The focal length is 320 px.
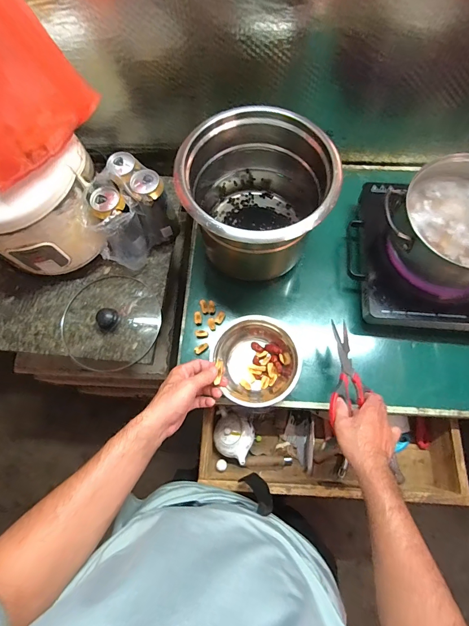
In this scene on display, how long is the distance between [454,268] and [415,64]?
39.0cm

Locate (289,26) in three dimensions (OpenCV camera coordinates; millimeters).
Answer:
(95, -487, 551)

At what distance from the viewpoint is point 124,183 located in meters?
0.590

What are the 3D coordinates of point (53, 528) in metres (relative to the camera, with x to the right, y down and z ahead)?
(-0.196, 0.234, 0.348)

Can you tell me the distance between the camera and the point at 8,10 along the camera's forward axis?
396 mm

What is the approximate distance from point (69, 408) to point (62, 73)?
150.4 cm

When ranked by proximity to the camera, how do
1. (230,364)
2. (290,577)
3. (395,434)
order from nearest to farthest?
1. (290,577)
2. (395,434)
3. (230,364)

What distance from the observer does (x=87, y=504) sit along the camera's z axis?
1.223 feet

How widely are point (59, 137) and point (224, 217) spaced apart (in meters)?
0.328

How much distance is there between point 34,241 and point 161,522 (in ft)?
1.736

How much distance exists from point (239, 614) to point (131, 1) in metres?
0.812

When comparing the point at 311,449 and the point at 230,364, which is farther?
the point at 311,449

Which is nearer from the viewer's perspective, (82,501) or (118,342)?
(82,501)

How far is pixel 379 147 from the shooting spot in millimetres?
758

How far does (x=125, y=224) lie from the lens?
0.625 metres

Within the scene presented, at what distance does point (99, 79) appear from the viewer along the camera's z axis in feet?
2.208

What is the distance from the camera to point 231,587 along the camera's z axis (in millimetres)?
262

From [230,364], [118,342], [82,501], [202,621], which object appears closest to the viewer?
[202,621]

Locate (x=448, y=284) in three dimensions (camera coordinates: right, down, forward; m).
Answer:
(0.398, -0.052, 0.585)

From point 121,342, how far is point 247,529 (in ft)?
1.506

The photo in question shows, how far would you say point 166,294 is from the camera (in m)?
0.933

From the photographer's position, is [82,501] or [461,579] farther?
[461,579]

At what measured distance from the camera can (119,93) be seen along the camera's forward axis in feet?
2.305
